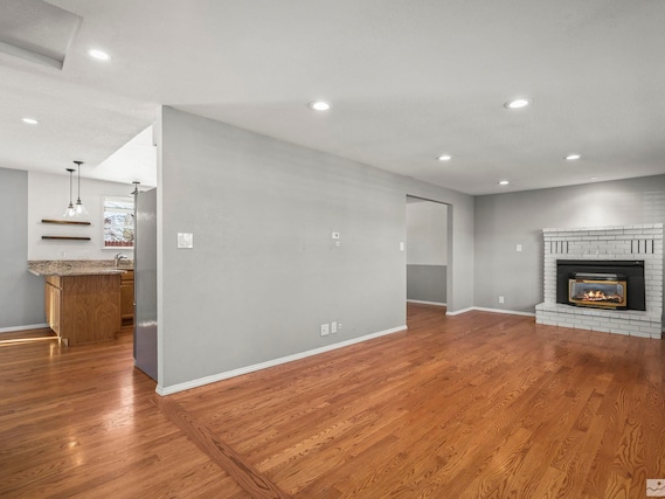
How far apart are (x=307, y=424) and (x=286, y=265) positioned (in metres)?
1.76

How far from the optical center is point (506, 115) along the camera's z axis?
120 inches

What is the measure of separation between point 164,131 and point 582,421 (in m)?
3.94

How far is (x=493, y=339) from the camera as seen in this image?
4762mm

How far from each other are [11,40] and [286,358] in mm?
3285

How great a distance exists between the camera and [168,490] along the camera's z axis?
180 centimetres

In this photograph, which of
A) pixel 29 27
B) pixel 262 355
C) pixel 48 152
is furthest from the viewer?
pixel 48 152

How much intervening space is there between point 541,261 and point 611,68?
4.86m

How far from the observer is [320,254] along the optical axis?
13.7 ft

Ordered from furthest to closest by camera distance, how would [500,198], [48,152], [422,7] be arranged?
[500,198] > [48,152] > [422,7]

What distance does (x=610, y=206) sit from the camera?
18.6ft

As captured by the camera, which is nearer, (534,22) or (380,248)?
(534,22)

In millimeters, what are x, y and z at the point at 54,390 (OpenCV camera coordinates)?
(-2412, 1228, 3118)

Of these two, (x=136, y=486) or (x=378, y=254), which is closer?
(x=136, y=486)

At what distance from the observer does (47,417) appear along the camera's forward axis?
2616mm

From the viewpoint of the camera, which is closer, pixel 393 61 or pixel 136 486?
pixel 136 486

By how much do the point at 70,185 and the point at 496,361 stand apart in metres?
6.93

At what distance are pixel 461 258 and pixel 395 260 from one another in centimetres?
232

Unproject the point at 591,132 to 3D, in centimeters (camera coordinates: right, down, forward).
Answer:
(261, -118, 343)

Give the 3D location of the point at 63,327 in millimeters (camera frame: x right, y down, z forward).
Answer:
(-3451, 1007, 4611)

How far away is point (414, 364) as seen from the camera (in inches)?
147

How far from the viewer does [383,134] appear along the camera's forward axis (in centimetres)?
361

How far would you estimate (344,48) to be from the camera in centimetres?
207
